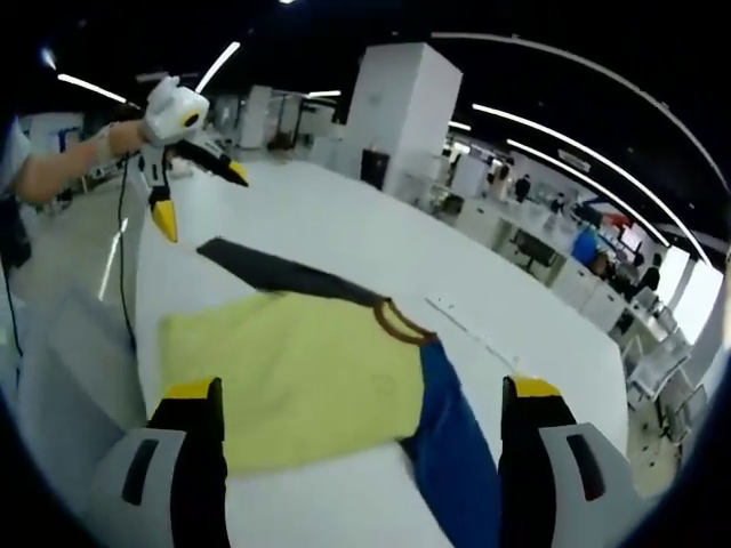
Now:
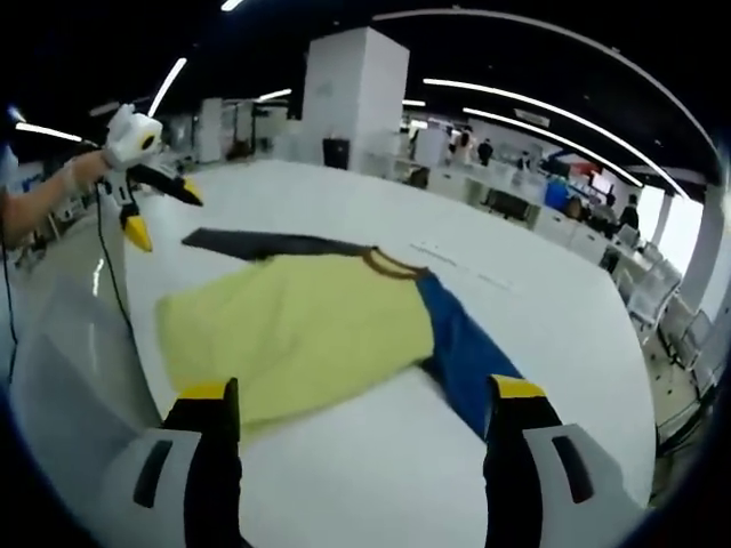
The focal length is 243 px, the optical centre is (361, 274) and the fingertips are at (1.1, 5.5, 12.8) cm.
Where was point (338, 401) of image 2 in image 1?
[315, 463]
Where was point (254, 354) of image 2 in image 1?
[245, 399]
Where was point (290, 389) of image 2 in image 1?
[272, 443]
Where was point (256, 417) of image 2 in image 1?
[237, 462]
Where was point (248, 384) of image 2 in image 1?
[234, 429]
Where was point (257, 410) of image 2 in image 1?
[239, 457]
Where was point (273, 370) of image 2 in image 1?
[260, 420]
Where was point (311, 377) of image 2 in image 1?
[294, 435]
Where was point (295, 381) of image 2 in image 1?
[278, 436]
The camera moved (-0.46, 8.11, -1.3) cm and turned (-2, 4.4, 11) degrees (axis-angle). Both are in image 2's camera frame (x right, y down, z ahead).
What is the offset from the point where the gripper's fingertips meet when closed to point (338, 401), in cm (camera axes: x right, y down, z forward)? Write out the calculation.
In image 1: (315, 463)
Lens distortion: too large to triangulate
Depth by eye ≈ 22.6 cm
Right of the camera ≈ -2.3 cm
Down from the camera ≈ 13.2 cm
Offset = (right, down, depth) − fingertips = (-2.3, 13.2, 22.6) − (1.1, 5.5, 12.8) = (-3.4, 7.7, 9.8) cm
Between the fingers? no
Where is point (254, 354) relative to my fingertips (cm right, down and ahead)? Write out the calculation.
In image 1: (245, 399)
Lens distortion: too large to triangulate
Depth by eye ≈ 25.2 cm
Right of the camera ≈ -12.4 cm
Down from the camera ≈ 9.3 cm
Offset = (right, down, depth) − fingertips = (-12.4, 9.3, 25.2) − (1.1, 5.5, 12.8) = (-13.5, 3.8, 12.4) cm
Between the fingers? no
